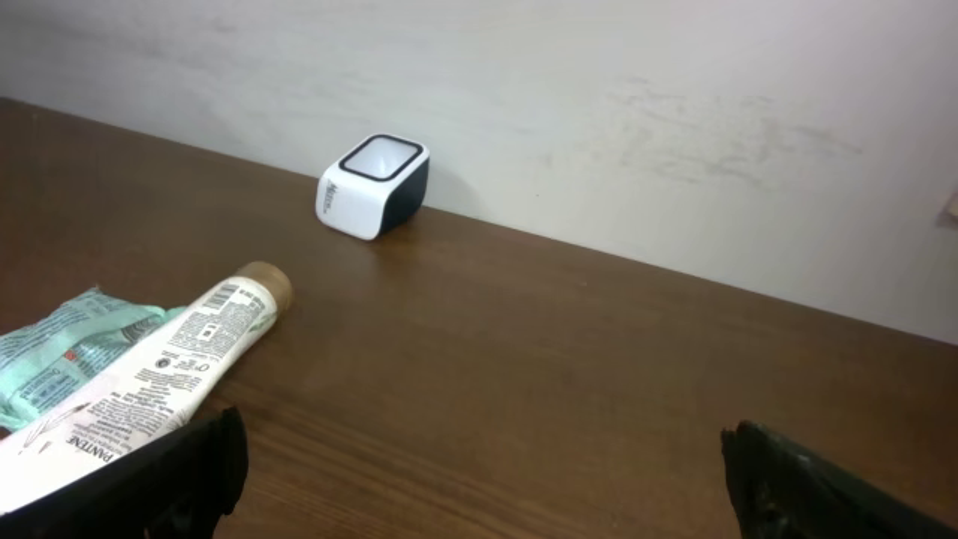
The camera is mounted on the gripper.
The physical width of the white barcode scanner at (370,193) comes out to 12.1 cm.
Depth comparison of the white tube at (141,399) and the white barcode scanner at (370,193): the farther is the white barcode scanner.
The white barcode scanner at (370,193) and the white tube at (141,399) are 31.0 cm apart.
